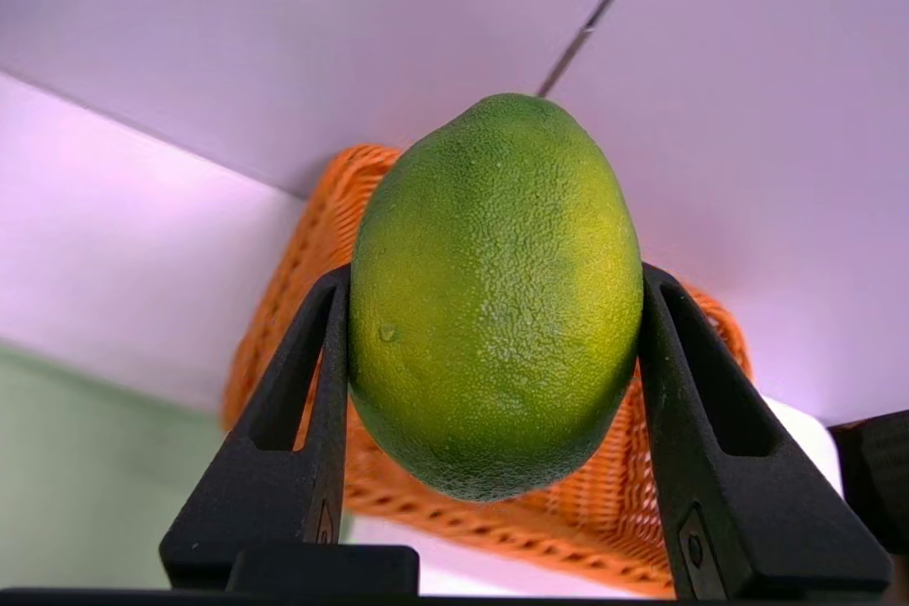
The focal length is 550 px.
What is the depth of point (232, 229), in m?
0.366
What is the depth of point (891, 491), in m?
1.232
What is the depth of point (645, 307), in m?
0.114
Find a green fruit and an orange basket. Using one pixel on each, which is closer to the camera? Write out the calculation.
Green fruit: pixel (498, 270), depth ≈ 9.4 cm
Orange basket: pixel (535, 531), depth ≈ 27.6 cm
Compare the depths: 9.4 < 27.6
Answer: green fruit
